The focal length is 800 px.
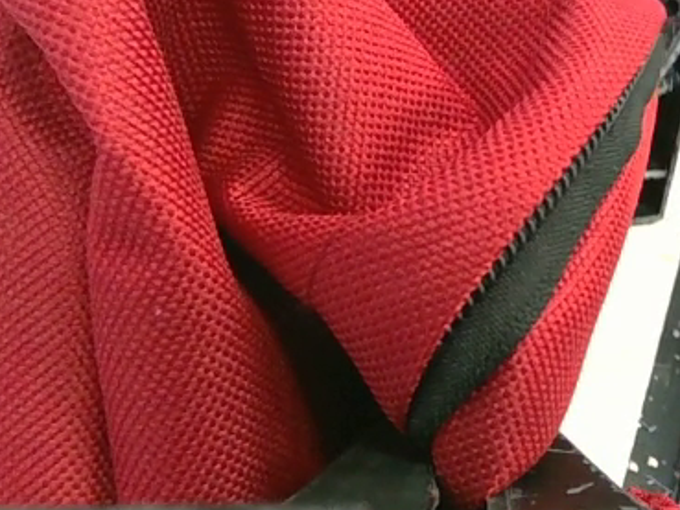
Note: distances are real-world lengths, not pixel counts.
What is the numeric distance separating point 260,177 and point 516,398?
0.043 metres

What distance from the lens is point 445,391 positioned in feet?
0.282

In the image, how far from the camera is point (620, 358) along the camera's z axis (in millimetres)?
563

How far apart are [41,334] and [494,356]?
0.200ft

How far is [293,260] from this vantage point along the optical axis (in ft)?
0.321

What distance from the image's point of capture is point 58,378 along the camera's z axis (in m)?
0.111

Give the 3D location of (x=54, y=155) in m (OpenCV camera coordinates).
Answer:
(-0.036, -0.013, 0.111)

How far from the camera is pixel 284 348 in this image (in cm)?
10.5

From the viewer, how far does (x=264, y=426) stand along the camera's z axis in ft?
0.340

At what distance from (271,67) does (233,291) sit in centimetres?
2.8

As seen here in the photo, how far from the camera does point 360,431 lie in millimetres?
109

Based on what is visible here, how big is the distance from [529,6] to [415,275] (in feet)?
0.131

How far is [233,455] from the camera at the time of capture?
10.3cm

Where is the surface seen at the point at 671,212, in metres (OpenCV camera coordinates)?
(0.290, -0.037, 0.661)

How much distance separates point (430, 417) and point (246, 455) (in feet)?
0.090

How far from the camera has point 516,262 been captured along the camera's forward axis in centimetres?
8.3

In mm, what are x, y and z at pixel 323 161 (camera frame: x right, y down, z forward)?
(-2, -11, 98)

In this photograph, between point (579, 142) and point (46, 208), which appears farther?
point (46, 208)

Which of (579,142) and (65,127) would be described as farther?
(65,127)

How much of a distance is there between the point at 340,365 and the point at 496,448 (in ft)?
0.092
